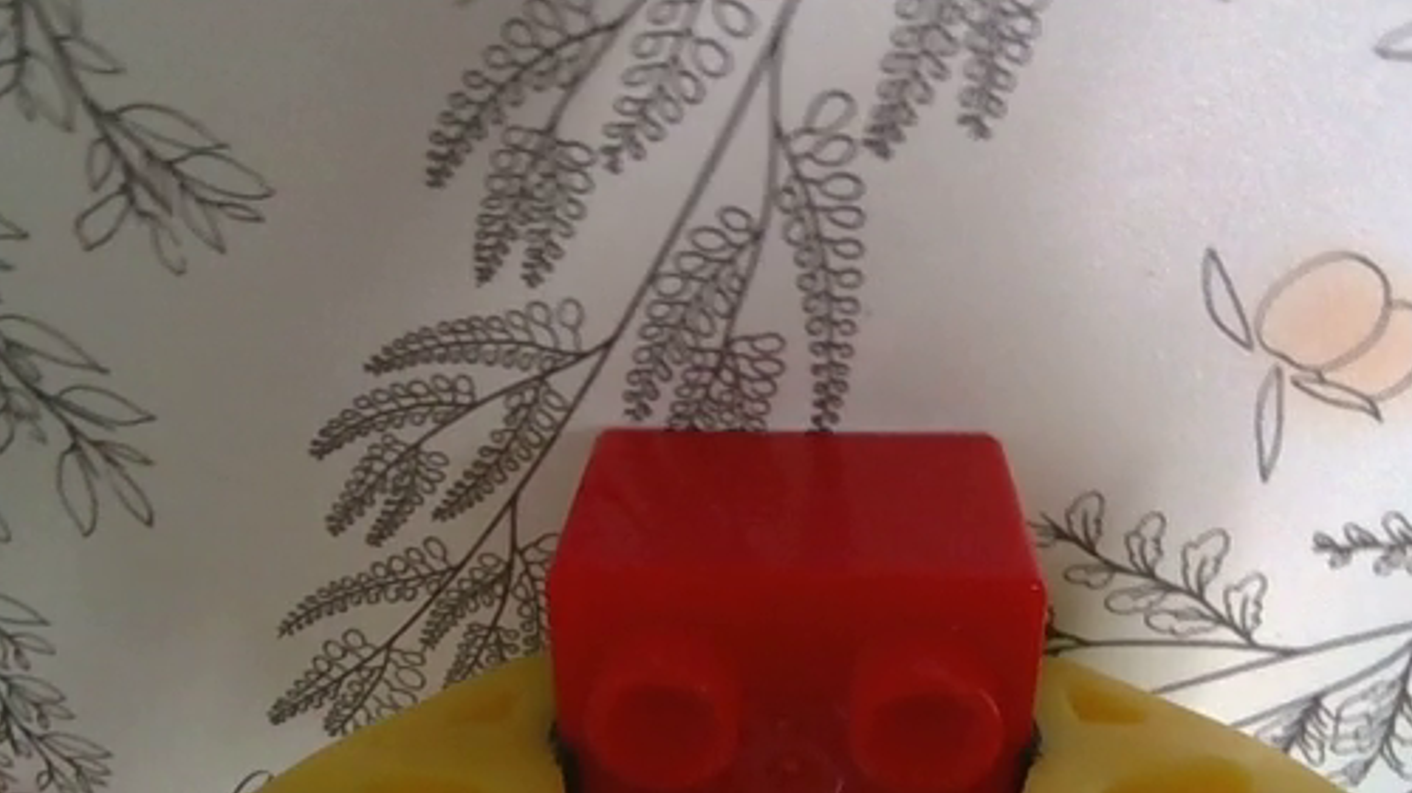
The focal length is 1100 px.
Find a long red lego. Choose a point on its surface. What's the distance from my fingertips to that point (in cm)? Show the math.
Where the fingertips would meet: at (790, 723), depth: about 9.4 cm
Long red lego: at (800, 613), depth: about 7.2 cm
Forward = object depth - fingertip depth = 7.2 - 9.4 = -2.2 cm
Right of the fingertips: about 0.0 cm
Down from the fingertips: about -1.5 cm
Total distance = sqrt(forward^2 + right^2 + down^2) = sqrt((-2.2)^2 + 0.0^2 + (-1.5)^2) = 2.7 cm
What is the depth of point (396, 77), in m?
0.076
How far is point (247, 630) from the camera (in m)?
0.095
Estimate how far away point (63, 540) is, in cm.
9.2
